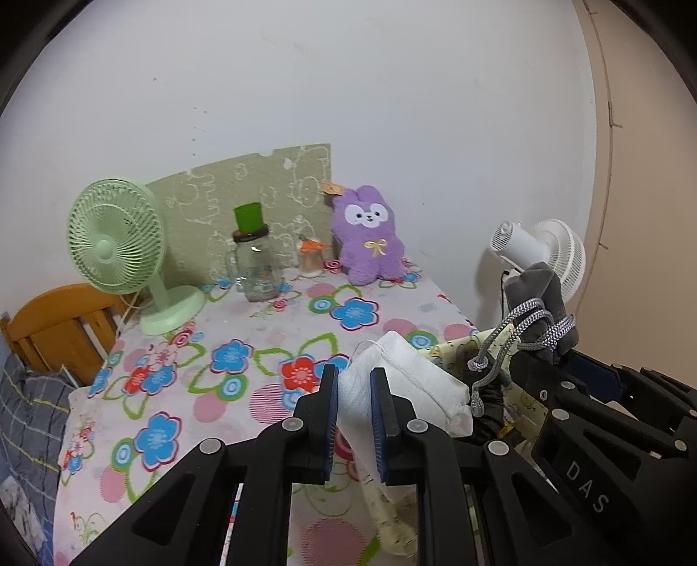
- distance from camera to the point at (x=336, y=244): 64.0 cm.
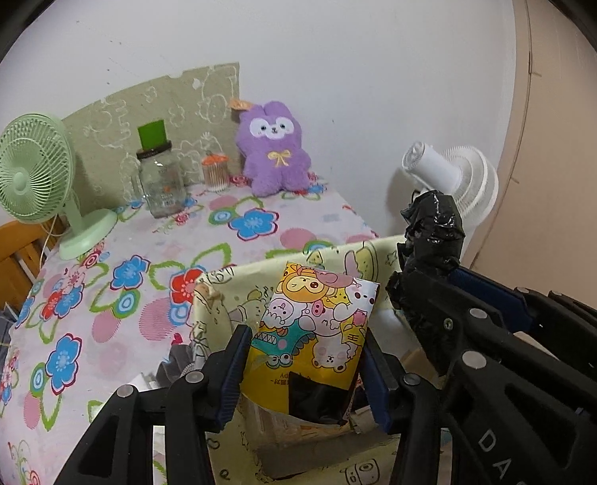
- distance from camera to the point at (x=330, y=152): 62.4 cm.
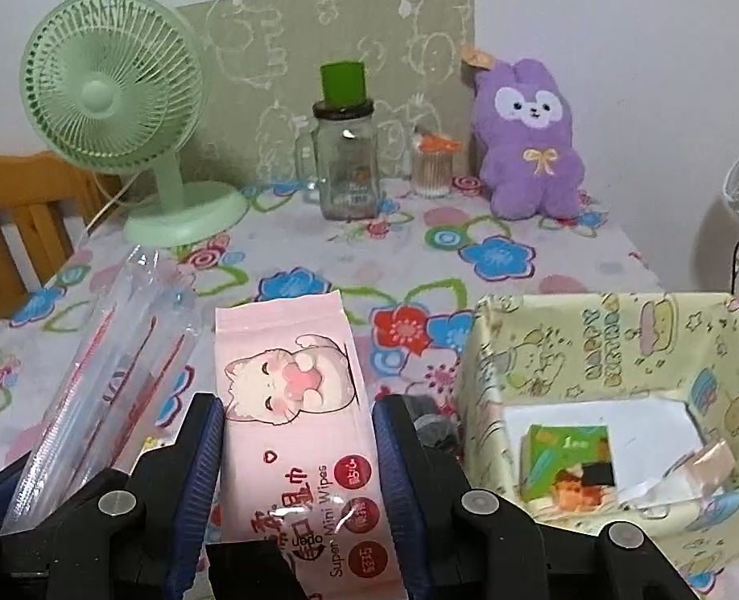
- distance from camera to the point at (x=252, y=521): 10.5 cm.
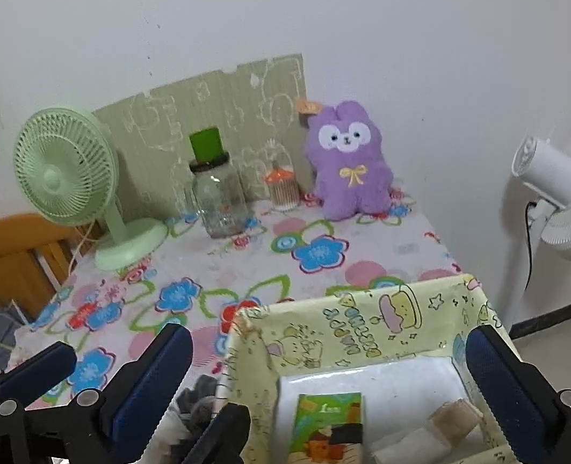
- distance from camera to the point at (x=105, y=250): 60.8 cm.
